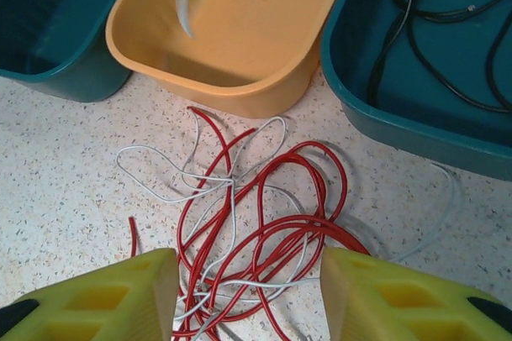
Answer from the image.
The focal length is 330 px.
### Sharing only one half of the picture, left or right, which half would mostly leave out the dark teal tray seen at 414,95?
left

### In a left-to-right mirrored copy of this picture, which half holds the part of the dark teal tray seen at 414,95: left or right?
left

